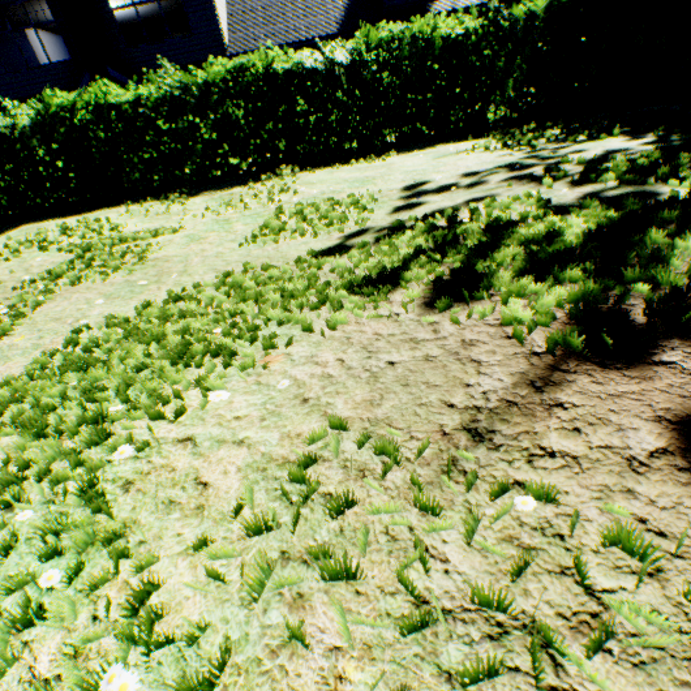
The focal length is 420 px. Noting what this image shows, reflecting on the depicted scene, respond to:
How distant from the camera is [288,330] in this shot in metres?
2.66

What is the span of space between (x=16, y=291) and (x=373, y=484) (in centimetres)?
551

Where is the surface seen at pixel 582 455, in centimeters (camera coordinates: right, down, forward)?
(78, 36, 132)

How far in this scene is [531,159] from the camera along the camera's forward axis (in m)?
5.58

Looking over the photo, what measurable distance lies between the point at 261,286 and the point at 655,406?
2.88 meters

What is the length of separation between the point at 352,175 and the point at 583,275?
18.8ft

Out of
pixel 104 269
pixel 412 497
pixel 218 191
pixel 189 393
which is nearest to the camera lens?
pixel 412 497

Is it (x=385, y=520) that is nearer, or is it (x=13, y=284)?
(x=385, y=520)

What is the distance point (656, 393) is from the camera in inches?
59.7

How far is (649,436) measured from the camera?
1.34 meters

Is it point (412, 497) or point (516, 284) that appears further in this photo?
point (516, 284)

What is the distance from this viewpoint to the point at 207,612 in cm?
109

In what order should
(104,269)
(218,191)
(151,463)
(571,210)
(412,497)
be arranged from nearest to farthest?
(412,497)
(151,463)
(571,210)
(104,269)
(218,191)

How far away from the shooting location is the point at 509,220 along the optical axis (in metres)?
3.25

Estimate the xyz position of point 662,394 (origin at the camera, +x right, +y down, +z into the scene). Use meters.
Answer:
(1.19, 0.18, 1.50)

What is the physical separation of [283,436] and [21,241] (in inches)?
298

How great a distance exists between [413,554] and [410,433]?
586mm

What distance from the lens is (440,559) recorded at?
1.08 m

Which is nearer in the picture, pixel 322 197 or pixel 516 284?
pixel 516 284

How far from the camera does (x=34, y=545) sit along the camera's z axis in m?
1.46

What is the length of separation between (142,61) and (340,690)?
22495 millimetres

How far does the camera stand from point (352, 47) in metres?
9.94

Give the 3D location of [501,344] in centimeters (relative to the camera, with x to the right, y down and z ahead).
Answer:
(77, 0, 202)
